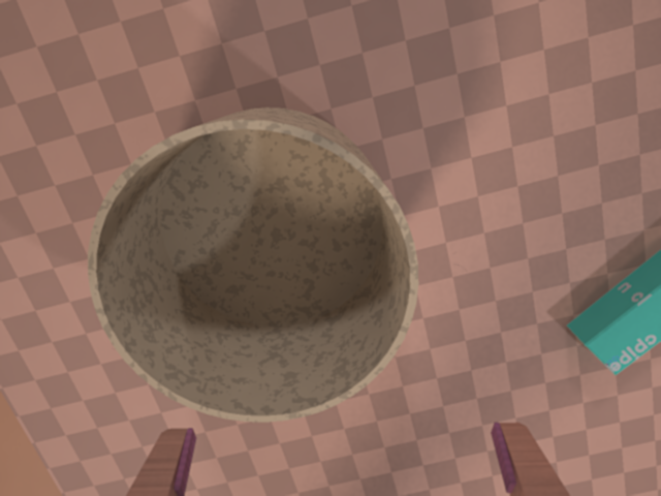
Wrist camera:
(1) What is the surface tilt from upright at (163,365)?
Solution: 2 degrees.
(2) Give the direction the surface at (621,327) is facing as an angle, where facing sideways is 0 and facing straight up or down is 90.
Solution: 89 degrees.
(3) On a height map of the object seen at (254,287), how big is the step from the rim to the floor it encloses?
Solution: 6.0 cm.
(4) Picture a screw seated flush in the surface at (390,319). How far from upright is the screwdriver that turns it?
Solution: 88 degrees.
